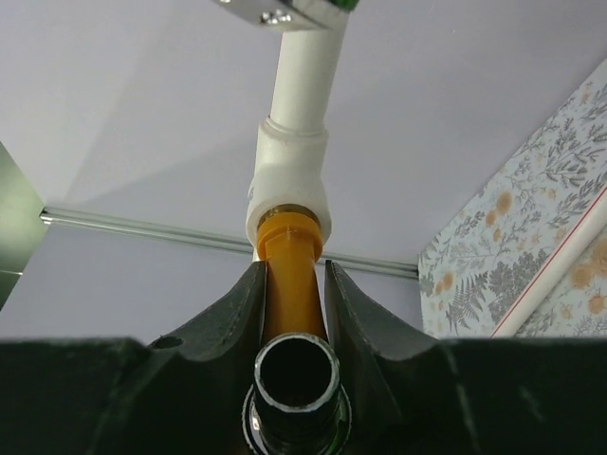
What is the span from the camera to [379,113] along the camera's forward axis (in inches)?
22.86

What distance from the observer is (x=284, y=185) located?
0.526 feet

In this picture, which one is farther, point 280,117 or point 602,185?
point 602,185

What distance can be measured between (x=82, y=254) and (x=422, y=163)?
0.789 metres

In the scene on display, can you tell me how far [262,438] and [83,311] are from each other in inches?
34.29

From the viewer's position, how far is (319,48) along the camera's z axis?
14.4 centimetres

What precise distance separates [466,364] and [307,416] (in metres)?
0.055

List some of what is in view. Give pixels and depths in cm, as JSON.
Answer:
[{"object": "orange-yellow faucet", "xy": [289, 275], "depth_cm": 12.5}, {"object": "tee fitting", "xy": [289, 185], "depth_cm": 16.0}]

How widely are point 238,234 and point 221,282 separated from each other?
12.3 cm

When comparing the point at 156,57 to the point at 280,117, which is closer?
the point at 280,117

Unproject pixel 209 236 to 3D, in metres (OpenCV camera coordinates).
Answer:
(-0.233, 0.019, 0.933)

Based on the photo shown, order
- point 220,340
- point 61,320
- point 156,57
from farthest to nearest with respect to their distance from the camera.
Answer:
point 61,320 → point 156,57 → point 220,340

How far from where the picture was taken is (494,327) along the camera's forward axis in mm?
596

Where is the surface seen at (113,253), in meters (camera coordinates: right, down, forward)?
(-0.455, 0.060, 0.892)

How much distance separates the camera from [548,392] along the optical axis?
0.032 metres

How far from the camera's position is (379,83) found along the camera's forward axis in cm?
53.6

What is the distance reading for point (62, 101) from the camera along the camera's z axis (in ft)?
2.024

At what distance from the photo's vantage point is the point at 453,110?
0.563 m
